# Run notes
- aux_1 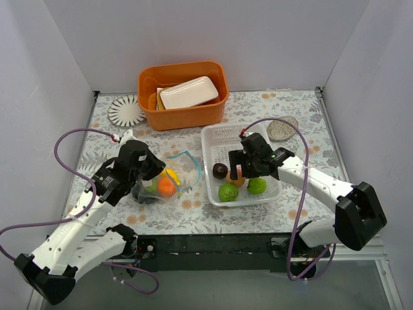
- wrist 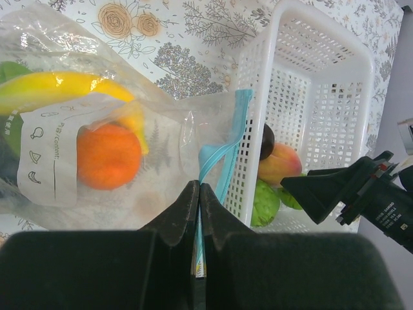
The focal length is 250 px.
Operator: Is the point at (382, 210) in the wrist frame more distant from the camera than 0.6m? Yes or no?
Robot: No.
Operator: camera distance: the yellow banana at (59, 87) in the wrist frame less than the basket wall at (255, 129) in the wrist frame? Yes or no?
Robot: Yes.
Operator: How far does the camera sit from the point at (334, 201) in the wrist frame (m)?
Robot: 0.311m.
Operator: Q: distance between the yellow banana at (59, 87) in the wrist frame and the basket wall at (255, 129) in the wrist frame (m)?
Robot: 0.216m.
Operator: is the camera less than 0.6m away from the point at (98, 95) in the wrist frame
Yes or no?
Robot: Yes.
